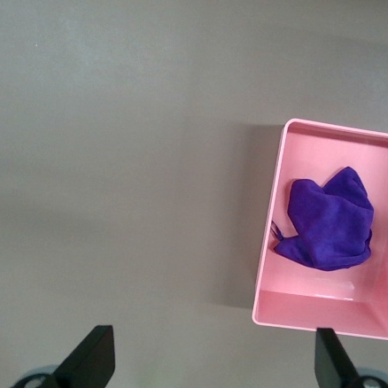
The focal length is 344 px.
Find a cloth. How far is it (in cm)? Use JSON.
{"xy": [328, 222], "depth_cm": 55.8}
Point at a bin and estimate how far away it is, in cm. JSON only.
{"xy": [359, 133], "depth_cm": 50.0}
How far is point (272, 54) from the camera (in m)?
0.53
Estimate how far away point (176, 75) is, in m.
0.54
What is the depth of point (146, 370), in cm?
68.6
